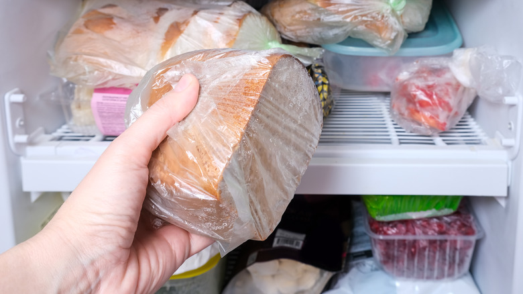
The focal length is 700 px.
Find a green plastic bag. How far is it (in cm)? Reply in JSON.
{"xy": [409, 206], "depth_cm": 89.0}
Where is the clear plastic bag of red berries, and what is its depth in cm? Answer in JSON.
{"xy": [450, 88], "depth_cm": 84.6}
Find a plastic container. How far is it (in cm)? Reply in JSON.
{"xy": [425, 245], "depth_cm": 90.8}
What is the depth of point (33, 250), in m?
0.611
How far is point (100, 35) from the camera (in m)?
0.822
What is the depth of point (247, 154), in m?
0.613
